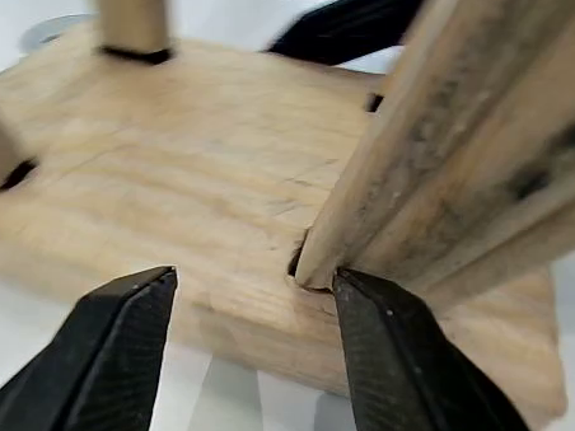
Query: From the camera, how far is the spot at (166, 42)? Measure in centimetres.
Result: The spot at (166, 42) sits about 22.0cm away.
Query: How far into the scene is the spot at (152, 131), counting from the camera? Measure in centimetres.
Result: 16.4cm from the camera.
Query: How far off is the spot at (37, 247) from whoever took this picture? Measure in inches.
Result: I'd estimate 4.7in.
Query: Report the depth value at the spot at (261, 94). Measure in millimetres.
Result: Maybe 193mm.
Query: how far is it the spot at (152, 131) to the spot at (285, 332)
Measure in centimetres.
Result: That's roughly 10.5cm.
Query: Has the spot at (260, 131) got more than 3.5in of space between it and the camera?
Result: yes
